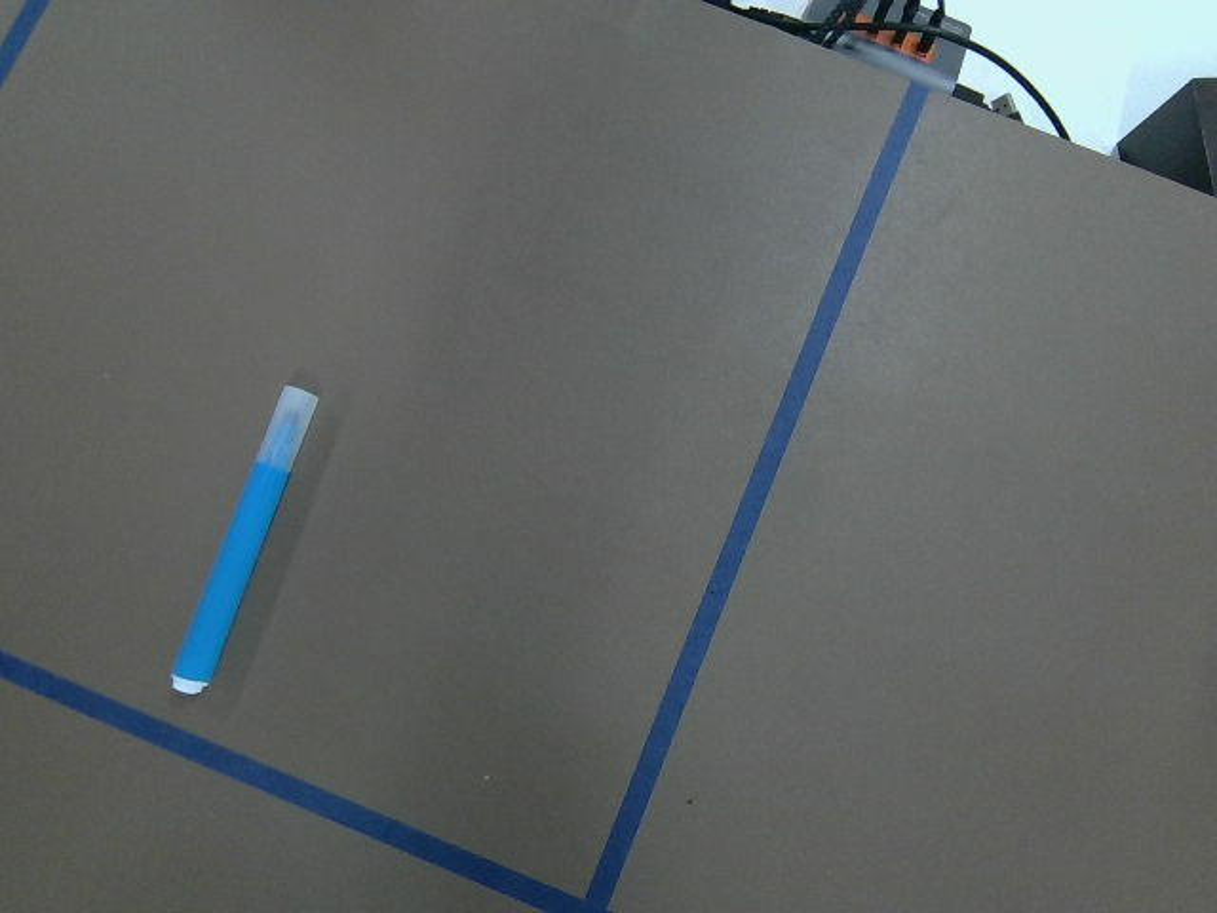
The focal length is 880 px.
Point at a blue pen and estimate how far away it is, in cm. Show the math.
Location: (200, 655)
Endpoints: (185, 692), (302, 390)
Size in the image = √((302 - 185)² + (692 - 390)²) = 324 px
Physical size ≈ 13.3 cm
Distance from the camera = focal length × physical size / size in the image = 880 × 13.3 / 324 = 36.1 cm
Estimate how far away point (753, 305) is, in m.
0.401
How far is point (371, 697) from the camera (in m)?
0.369
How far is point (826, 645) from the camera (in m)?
0.378
